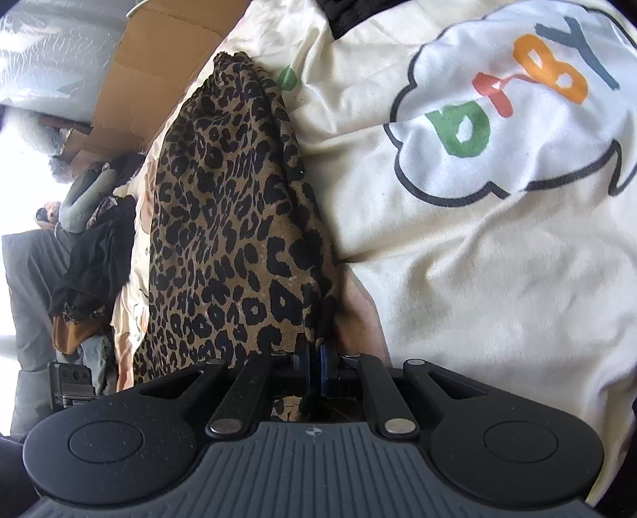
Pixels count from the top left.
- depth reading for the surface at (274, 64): 245 mm.
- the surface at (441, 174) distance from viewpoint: 123 mm.
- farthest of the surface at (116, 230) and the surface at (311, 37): The surface at (116, 230).
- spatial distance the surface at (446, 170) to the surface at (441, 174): 3 mm.
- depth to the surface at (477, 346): 106 mm.
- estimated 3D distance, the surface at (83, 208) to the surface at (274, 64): 795 mm.
